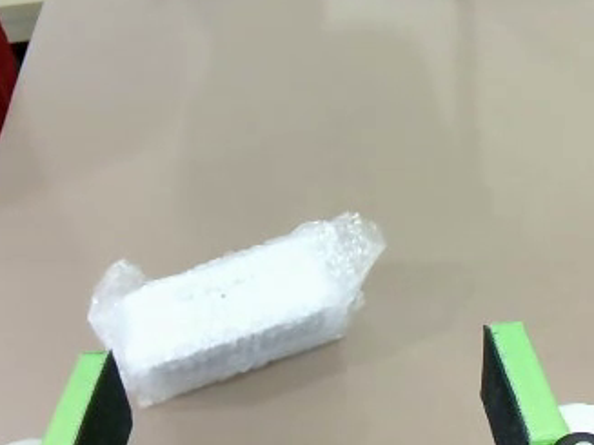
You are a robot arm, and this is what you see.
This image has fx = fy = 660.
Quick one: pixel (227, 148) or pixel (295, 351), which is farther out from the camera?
pixel (227, 148)
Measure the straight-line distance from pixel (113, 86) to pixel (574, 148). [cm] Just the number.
40
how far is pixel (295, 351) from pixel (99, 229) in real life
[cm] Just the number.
18
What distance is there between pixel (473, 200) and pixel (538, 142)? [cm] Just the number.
8
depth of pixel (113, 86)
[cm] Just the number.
56
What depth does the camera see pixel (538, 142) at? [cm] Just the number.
52
